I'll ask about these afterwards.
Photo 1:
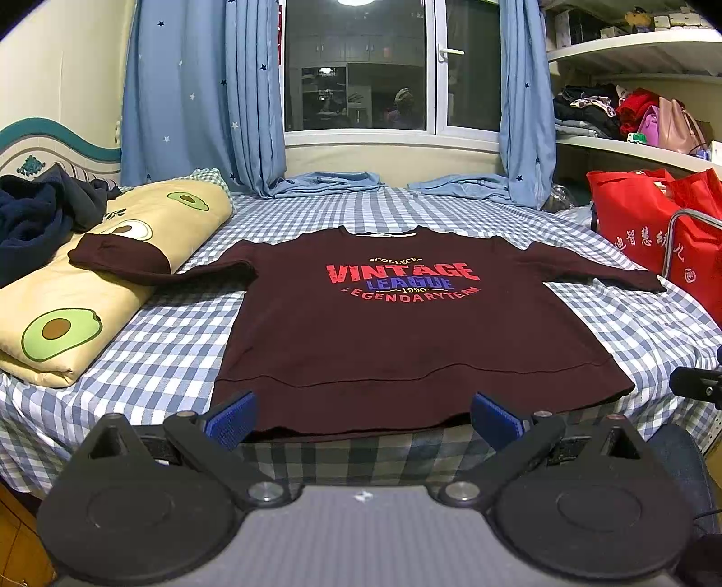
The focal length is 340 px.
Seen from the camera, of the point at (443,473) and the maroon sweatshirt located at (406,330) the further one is the maroon sweatshirt located at (406,330).
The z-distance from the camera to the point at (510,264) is 64 centimeters.
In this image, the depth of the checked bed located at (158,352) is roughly 39 centimeters.
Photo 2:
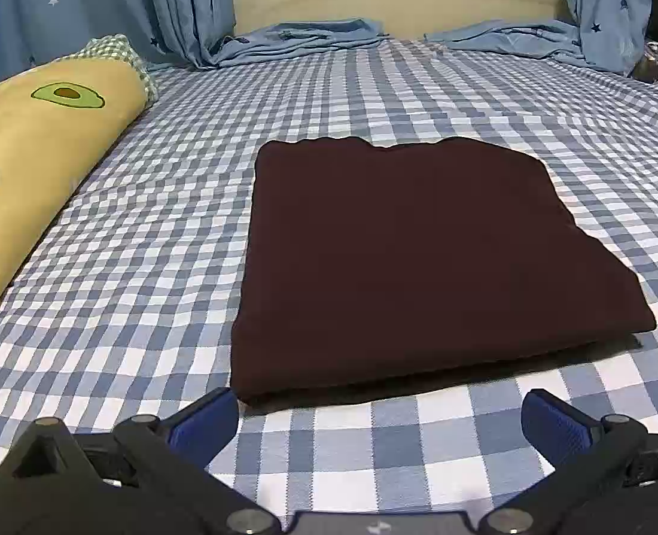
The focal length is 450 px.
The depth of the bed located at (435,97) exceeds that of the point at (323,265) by 43 centimeters.
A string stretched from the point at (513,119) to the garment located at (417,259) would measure 46 centimeters.
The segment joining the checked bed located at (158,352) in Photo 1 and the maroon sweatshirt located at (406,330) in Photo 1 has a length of 33 centimeters.
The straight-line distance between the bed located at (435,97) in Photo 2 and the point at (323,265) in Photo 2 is 56 centimeters.
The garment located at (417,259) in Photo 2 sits 31 centimeters from the camera.
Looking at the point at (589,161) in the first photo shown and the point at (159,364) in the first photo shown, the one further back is the point at (589,161) in the first photo shown.
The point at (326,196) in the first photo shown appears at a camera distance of 137 centimeters.
